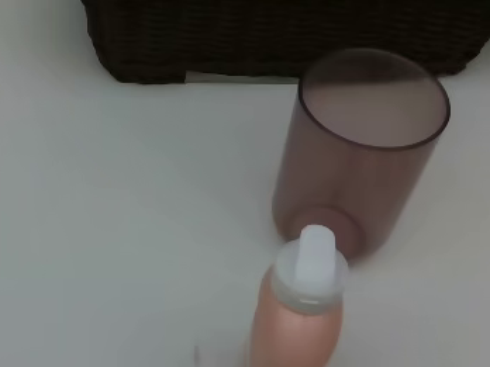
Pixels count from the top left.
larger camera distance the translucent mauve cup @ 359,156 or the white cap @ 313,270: the translucent mauve cup
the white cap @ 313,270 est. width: 27 mm
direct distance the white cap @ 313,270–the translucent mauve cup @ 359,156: 88 mm
